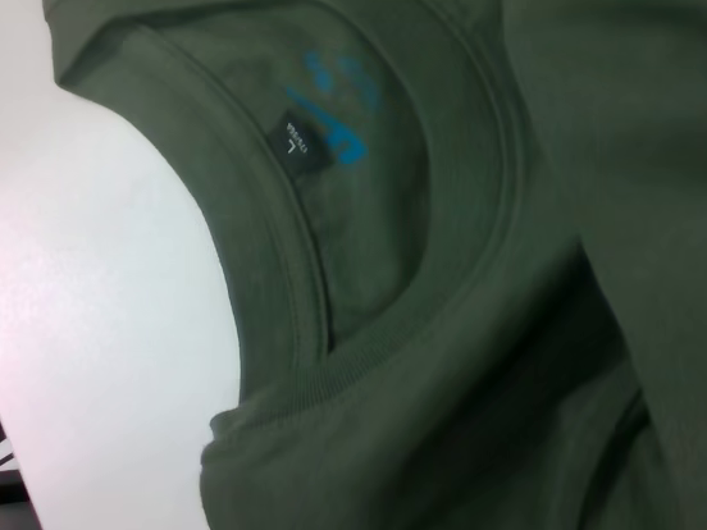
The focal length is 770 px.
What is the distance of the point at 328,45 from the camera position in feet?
0.762

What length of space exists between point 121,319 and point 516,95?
0.137m

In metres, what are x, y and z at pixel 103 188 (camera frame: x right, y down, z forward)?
(-0.081, -0.025, 0.255)

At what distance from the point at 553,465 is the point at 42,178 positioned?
0.188 metres

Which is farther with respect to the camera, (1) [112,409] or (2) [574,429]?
(1) [112,409]

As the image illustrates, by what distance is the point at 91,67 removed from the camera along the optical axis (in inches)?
10.30

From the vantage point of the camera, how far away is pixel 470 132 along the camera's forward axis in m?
0.212

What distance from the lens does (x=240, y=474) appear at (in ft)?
0.594

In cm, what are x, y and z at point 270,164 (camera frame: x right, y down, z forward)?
(-2.5, -3.0, 23.2)

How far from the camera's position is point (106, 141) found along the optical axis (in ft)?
0.844

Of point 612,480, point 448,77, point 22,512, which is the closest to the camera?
point 612,480

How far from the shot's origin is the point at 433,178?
0.213 m

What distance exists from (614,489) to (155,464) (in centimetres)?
13.2

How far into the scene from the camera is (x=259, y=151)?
0.234 meters

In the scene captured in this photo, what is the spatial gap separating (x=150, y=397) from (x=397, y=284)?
3.38 inches

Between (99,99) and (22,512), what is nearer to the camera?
(99,99)

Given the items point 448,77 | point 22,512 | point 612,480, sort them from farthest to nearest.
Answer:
point 22,512, point 448,77, point 612,480

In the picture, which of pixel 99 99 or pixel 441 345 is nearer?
pixel 441 345

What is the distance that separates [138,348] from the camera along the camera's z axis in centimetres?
24.1

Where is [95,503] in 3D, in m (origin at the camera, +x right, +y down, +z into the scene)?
(-0.078, 0.072, 0.238)

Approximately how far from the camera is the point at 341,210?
0.222 m

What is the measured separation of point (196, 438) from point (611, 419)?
0.391 feet

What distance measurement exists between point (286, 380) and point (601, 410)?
0.082 metres
